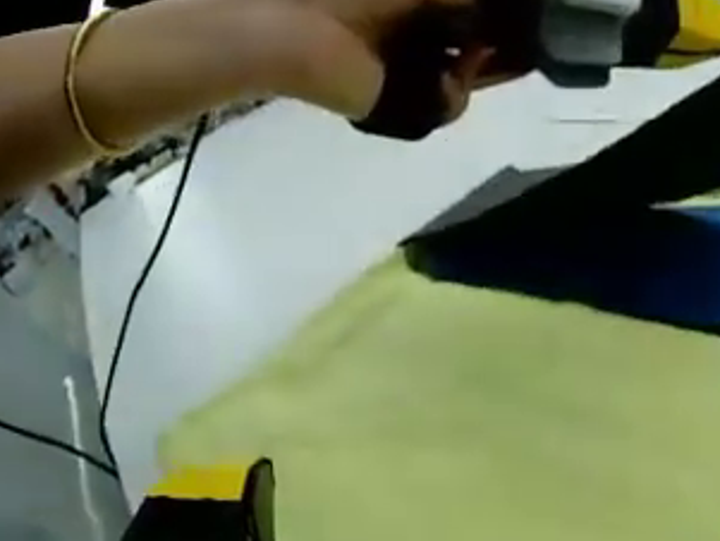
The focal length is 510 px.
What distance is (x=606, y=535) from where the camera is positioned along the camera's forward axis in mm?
150

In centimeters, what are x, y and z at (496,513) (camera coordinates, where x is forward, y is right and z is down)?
(18.1, 4.7, 9.8)

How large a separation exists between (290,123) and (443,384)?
1.12 m

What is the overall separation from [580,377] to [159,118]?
0.21 meters

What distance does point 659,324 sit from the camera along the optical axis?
0.727 feet

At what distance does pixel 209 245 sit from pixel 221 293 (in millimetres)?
166

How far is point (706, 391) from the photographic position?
176 mm

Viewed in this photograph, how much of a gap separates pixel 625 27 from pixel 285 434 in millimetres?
262

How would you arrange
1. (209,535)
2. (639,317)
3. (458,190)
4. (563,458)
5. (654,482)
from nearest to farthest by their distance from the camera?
1. (209,535)
2. (654,482)
3. (563,458)
4. (639,317)
5. (458,190)

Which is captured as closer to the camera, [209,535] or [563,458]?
[209,535]

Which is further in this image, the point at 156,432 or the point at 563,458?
the point at 156,432

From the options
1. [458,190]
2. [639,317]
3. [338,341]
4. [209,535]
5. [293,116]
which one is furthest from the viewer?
[293,116]

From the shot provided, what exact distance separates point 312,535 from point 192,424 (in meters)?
0.14

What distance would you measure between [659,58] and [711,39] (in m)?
0.03

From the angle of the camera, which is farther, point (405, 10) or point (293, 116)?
point (293, 116)

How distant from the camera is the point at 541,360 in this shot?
240 mm

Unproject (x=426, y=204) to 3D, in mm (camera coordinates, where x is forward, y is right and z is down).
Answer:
(471, 62, -61)

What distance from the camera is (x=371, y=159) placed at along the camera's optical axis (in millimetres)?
673

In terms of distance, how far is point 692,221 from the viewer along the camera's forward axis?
10.66 inches

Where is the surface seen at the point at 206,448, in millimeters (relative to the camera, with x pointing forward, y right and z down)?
(297, -103, 108)

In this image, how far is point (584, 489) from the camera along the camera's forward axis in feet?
0.56

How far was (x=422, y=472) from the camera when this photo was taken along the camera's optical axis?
0.22 metres

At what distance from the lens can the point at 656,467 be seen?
0.530 feet
